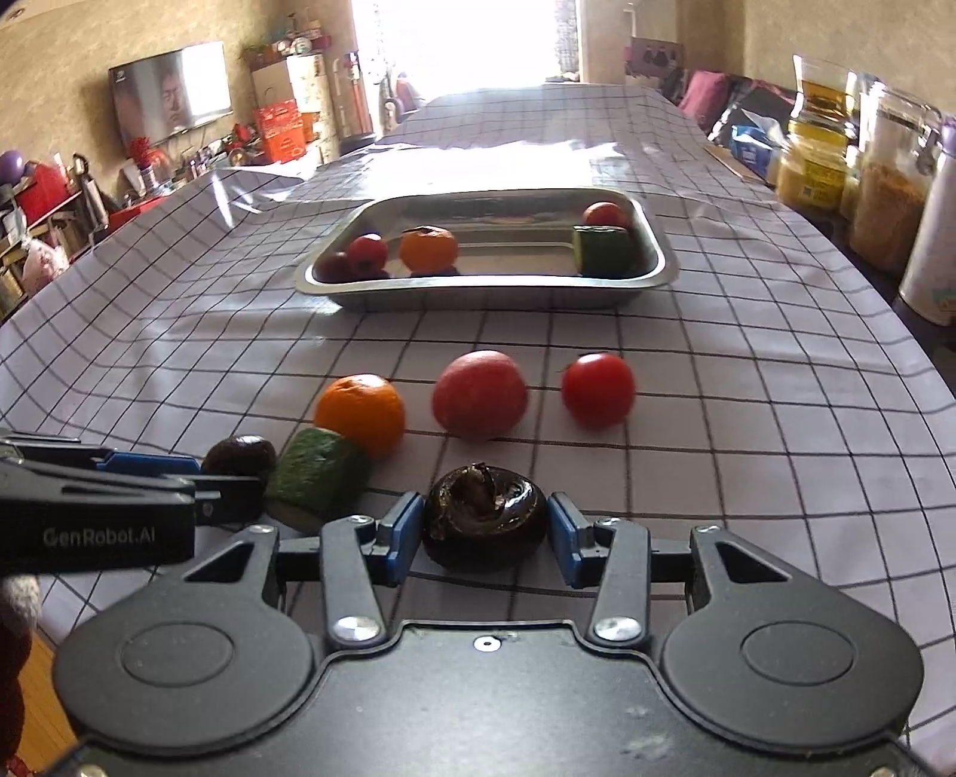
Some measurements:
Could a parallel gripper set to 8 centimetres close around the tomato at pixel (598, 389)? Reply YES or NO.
YES

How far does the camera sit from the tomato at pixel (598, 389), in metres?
0.186 metres

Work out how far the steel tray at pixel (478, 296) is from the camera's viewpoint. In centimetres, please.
26.4 centimetres

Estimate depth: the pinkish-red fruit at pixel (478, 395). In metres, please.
0.179 metres

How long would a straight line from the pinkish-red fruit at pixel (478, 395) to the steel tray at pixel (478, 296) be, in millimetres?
103 millimetres

